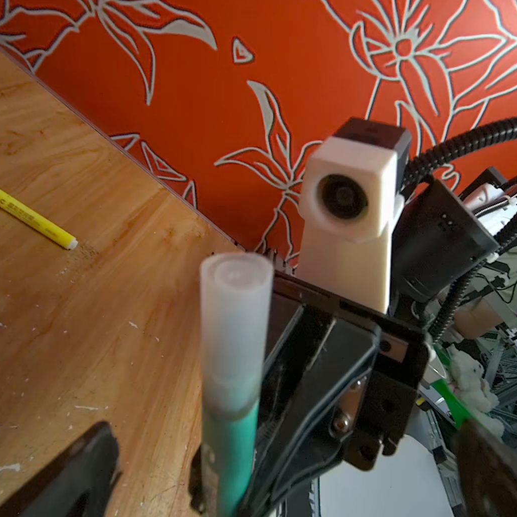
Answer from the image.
To place the yellow pen at column 29, row 215 at the capped green pen at column 227, row 466, the robot would have to move it horizontally to the right in the image.
The capped green pen at column 227, row 466 is the target; the vertical direction the yellow pen at column 29, row 215 needs to travel in the image is down.
Pushing the yellow pen at column 29, row 215 to the capped green pen at column 227, row 466 moves it, in depth from the camera, closer
